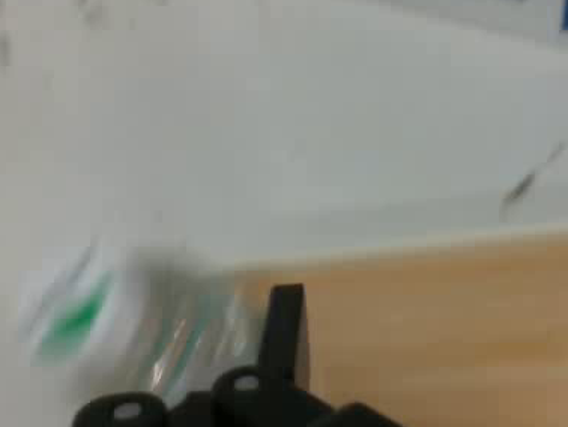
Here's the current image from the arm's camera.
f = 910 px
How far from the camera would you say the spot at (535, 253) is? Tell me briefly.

0.403 m.

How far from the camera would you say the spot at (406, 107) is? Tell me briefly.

0.451 m.

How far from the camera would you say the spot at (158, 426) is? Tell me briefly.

0.129 m.

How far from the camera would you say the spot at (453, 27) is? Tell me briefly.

0.457 m.

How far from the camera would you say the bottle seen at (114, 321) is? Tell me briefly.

0.252 m.

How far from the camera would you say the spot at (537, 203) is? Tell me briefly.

0.418 m.

